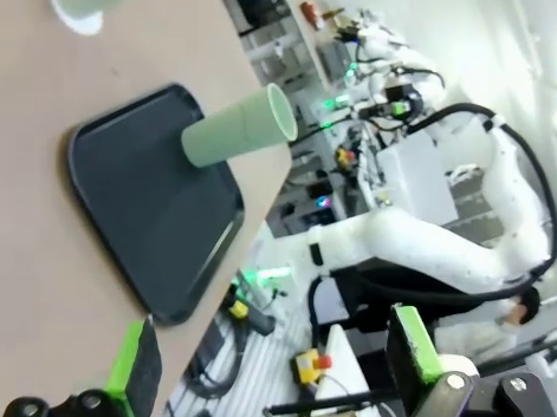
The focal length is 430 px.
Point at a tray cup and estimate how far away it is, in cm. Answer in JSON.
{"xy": [243, 129], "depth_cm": 60.2}
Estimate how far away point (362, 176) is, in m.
2.458
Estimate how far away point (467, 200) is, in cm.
475.0
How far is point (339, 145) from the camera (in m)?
2.418
